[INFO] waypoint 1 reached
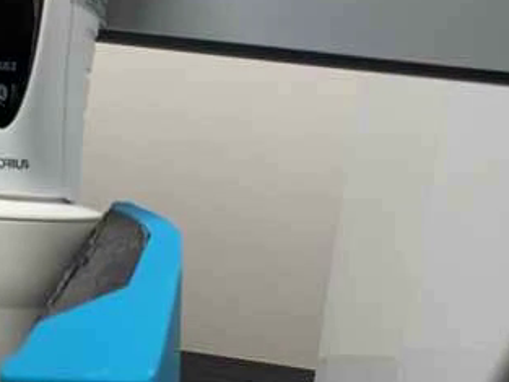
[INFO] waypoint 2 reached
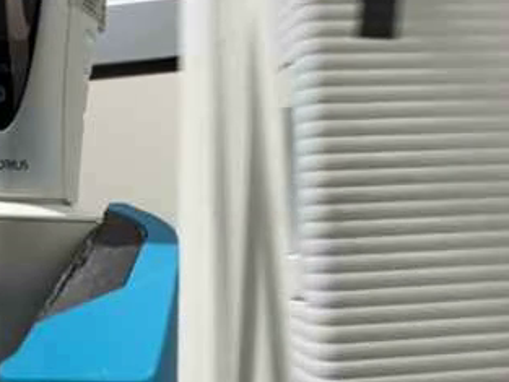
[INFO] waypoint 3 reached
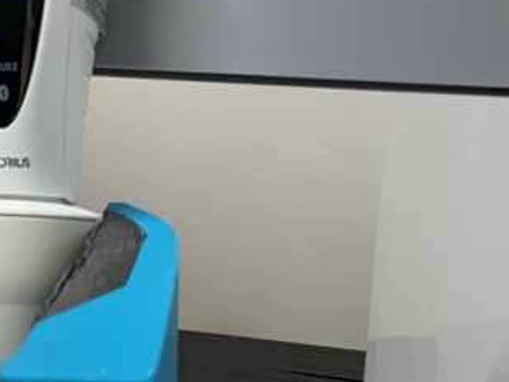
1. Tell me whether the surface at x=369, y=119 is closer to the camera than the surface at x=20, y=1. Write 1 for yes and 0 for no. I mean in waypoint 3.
0
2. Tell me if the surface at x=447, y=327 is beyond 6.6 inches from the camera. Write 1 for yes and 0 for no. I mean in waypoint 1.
1
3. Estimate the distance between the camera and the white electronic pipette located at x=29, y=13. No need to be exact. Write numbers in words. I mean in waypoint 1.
five inches
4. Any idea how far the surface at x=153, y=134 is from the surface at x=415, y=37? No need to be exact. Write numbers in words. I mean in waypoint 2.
twenty-eight inches
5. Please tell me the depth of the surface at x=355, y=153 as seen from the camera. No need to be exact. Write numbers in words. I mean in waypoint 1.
nineteen inches
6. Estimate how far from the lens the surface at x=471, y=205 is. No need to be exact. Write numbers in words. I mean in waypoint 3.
thirteen inches
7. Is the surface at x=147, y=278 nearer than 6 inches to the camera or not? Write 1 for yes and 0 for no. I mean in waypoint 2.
1
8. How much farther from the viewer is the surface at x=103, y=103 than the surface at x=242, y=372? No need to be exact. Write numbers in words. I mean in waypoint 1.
five inches
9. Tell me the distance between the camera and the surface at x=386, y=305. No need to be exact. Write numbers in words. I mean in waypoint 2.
twelve inches
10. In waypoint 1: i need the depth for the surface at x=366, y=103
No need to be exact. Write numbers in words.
eighteen inches
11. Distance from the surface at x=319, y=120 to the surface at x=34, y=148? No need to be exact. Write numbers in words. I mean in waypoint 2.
eight inches
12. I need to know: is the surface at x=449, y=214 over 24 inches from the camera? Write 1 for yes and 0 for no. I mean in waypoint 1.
0
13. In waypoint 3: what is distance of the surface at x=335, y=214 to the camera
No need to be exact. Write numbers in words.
thirty-two inches
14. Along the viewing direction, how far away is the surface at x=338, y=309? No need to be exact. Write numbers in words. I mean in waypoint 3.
thirty-three inches
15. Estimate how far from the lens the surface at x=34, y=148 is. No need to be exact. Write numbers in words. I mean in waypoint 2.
five inches
